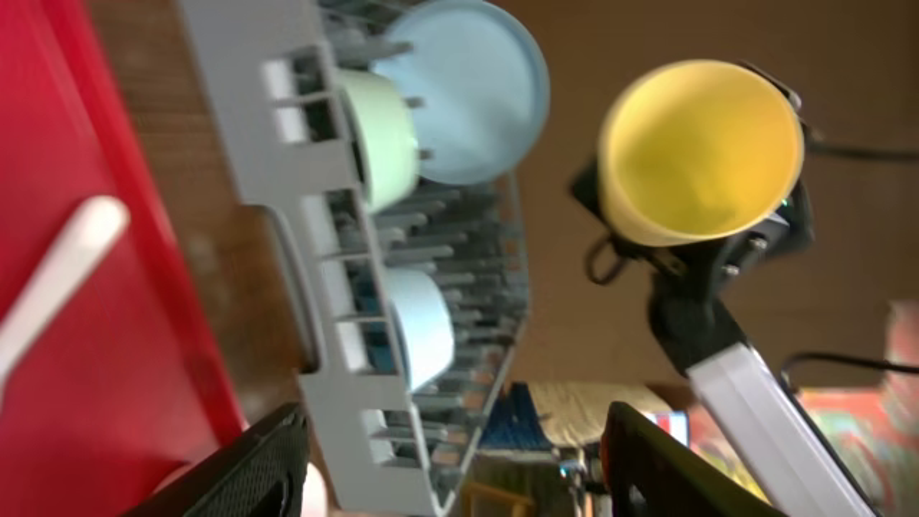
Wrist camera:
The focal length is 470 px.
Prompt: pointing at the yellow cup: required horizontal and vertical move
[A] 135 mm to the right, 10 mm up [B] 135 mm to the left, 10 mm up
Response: A

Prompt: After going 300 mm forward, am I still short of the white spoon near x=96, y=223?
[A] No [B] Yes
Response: A

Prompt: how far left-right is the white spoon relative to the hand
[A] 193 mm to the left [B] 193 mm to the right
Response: A

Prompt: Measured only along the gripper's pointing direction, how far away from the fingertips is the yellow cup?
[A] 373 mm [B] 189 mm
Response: B

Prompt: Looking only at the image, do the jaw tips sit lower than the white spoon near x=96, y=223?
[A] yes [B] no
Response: A

